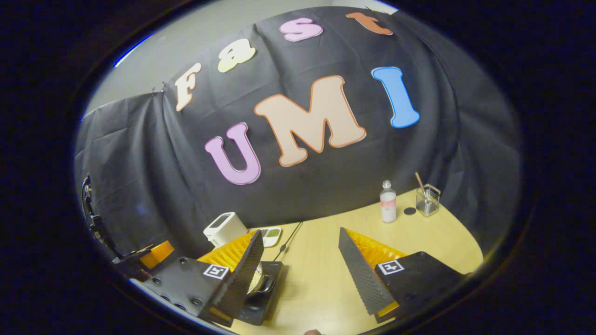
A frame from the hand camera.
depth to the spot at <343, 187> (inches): 24.6
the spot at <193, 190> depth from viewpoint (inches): 30.5
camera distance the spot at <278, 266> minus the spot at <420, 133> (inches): -2.5
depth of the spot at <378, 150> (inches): 21.4
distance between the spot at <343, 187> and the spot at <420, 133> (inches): 18.0
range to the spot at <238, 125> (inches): 23.1
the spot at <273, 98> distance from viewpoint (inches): 21.0
